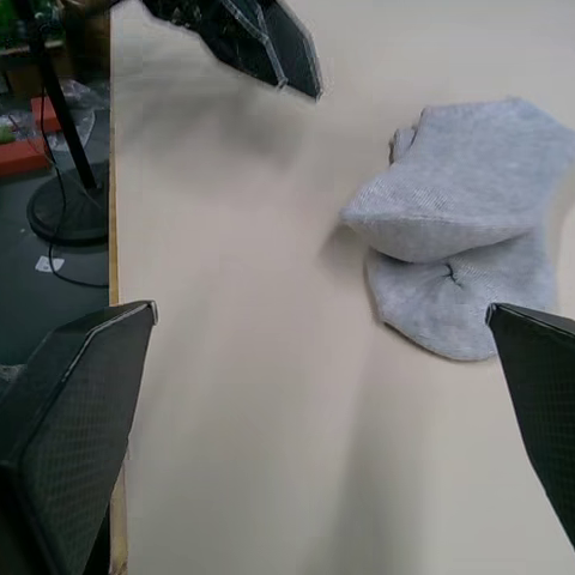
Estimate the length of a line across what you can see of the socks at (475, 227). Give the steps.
True span ≈ 9.9 cm
Endpoints: (350, 201), (557, 244)
Apparent span = √((557 − 350)² + (244 − 201)²) = 211 px
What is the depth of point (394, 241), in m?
0.195
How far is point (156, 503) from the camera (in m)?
0.142
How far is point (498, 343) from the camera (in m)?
0.102
